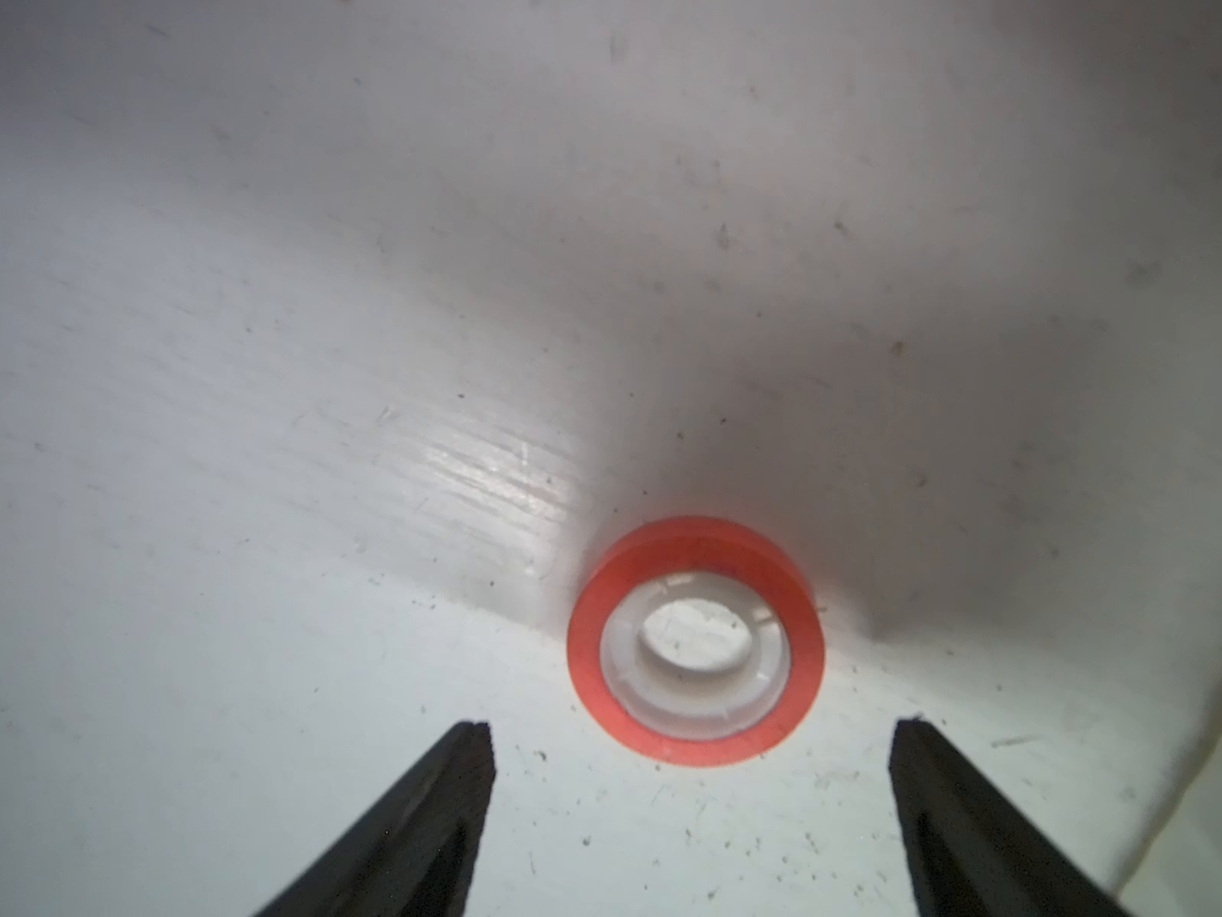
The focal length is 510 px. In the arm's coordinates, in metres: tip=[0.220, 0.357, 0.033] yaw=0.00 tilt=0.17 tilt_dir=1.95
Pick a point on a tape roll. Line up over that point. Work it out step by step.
Tape roll: at (698, 544)
Spot straight below the gripper: (692, 665)
Gap right in the image ≈ 0.001 m
Gap up in the image ≈ 0.031 m
Image right, in the arm's axes = (cos(yaw), sin(yaw)) = (cos(0.00), sin(0.00)) = (1.000, 0.000)
Image up, in the arm's axes = (-sin(yaw), cos(yaw)) = (0.000, 1.000)
Move = gap right × image right + gap up × image up = 0.001 × (1.000, 0.000) + 0.031 × (0.000, 1.000) = (0.001, 0.031) m
Target = tip + move = (0.220, 0.357) + (0.001, 0.031) = (0.221, 0.388) m
Length of the move = √(0.001² + 0.031²) = 0.031 m
Lined up before moving (within 0.02 m)? 0.031 ≥ 0.02, so no
